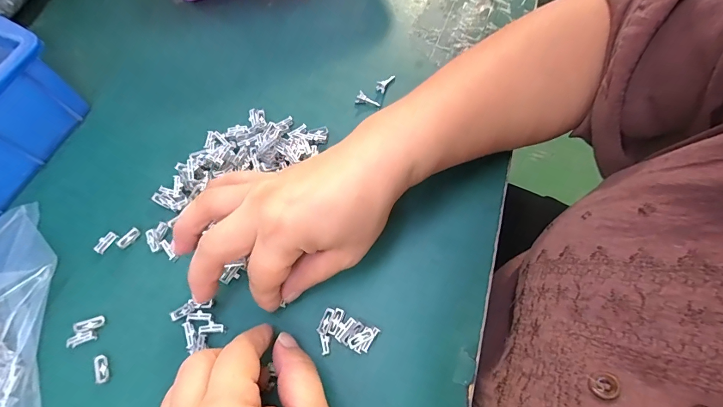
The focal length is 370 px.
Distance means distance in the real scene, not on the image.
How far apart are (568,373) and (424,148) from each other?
138 mm

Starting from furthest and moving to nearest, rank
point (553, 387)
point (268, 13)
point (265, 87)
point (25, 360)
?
point (268, 13) → point (265, 87) → point (25, 360) → point (553, 387)

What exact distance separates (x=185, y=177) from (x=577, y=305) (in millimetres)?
274

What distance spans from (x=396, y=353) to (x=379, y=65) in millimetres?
238

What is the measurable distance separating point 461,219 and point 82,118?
0.329m

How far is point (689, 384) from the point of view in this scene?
0.152 metres

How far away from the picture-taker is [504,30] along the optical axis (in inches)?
10.21

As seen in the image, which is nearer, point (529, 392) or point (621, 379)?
point (621, 379)

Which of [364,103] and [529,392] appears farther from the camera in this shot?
[364,103]

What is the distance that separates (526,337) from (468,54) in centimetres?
18.7

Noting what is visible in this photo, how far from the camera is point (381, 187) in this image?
20.3 centimetres

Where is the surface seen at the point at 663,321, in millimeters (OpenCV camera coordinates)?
(136, 53, 167)

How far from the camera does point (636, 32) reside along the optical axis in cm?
20.9

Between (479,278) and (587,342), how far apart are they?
0.072m

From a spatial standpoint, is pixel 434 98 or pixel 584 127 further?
pixel 584 127

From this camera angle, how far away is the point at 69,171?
0.303 meters

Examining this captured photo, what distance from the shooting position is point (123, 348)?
0.795 feet

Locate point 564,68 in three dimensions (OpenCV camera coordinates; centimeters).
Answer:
(13.2, -8.8, 23.9)

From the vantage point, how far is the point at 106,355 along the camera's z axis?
0.786ft

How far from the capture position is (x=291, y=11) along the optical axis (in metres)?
0.362

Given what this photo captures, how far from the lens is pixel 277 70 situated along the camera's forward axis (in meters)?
0.332

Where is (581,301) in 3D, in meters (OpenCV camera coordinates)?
(0.118, 0.053, 0.198)

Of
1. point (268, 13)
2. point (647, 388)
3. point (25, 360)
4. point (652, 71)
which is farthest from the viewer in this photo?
point (268, 13)
